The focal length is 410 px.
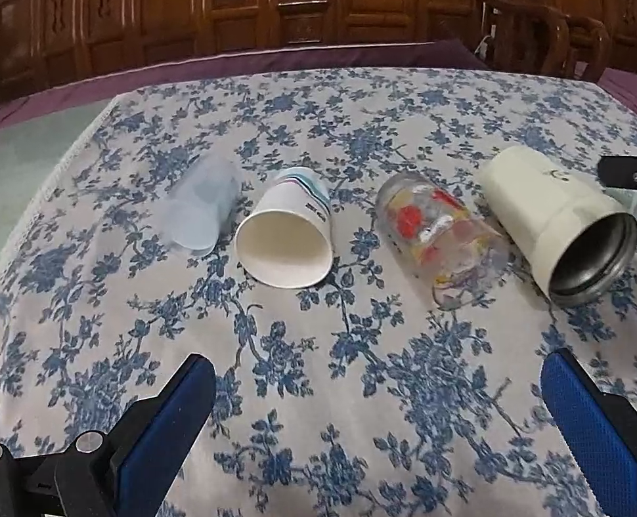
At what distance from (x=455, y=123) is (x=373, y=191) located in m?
0.20

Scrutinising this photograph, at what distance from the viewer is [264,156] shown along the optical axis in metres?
0.45

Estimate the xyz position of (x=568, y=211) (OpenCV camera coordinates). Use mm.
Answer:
(169, -31, 236)

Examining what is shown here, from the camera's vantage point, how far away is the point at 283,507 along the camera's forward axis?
19.2 cm

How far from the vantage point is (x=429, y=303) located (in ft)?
0.94

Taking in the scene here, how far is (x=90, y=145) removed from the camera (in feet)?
1.68

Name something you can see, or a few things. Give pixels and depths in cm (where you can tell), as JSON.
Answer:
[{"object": "printed glass", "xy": [440, 235]}, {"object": "clear plastic cup", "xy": [203, 206]}, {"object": "paper cup", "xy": [285, 232], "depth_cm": 28.1}]

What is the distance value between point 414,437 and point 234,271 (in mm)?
185

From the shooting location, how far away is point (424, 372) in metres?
0.25

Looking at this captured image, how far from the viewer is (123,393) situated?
0.24 metres

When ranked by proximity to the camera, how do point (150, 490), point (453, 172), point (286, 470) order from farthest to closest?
point (453, 172) → point (286, 470) → point (150, 490)

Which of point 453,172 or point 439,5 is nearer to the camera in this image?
point 453,172

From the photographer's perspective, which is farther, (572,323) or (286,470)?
(572,323)

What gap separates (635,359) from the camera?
0.747 ft

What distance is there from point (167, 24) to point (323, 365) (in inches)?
52.03

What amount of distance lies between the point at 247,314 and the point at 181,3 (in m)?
1.26

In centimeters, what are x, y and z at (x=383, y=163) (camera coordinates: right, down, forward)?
(6.9, -10.2, 42.3)

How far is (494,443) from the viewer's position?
0.677 feet
